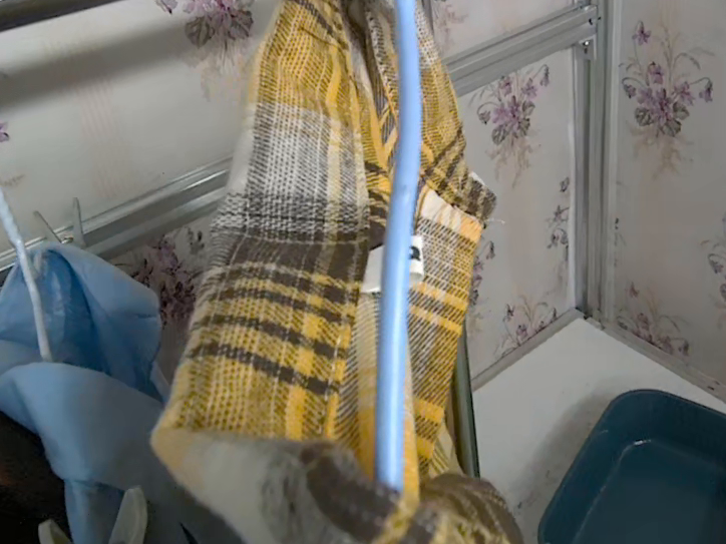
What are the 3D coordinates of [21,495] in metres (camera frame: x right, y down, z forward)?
(-0.120, 0.073, 0.250)

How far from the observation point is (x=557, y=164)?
85.7cm

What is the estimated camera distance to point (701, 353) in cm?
87.4

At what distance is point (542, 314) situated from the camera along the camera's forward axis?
0.95 meters

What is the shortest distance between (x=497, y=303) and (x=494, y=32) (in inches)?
13.13

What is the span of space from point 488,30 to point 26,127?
1.524 feet

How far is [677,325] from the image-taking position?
2.921ft

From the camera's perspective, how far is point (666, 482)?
70.7 centimetres

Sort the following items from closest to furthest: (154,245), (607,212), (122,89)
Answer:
(122,89) → (154,245) → (607,212)

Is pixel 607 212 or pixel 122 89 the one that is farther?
pixel 607 212

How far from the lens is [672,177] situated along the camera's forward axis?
797 mm

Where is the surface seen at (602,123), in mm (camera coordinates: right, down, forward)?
(302, -177, 828)

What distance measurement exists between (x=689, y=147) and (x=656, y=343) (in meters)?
0.29

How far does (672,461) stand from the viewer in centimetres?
72.4

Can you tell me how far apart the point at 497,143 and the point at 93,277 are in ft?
1.76

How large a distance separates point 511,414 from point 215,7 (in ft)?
1.79

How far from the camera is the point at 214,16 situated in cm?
55.8

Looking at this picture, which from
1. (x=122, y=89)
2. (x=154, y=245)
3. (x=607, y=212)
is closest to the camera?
(x=122, y=89)

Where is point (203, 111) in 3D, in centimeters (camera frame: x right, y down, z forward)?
(-13.7, -13.1, 58.1)

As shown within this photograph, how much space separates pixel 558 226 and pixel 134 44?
1.940ft

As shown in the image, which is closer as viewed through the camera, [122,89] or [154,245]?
[122,89]

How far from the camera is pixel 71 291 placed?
367 millimetres
